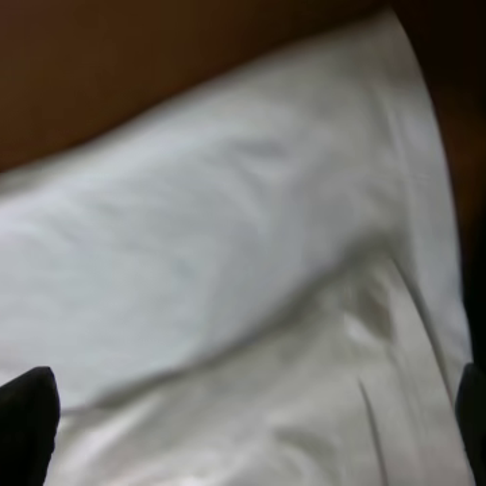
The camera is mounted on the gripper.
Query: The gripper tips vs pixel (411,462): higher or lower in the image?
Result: higher
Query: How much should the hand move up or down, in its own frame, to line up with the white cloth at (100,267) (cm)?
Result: down by 5.1 centimetres
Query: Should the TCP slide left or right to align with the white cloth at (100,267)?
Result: left
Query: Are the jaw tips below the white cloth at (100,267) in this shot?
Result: yes
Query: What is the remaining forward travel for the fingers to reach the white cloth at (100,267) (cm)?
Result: about 15.7 centimetres
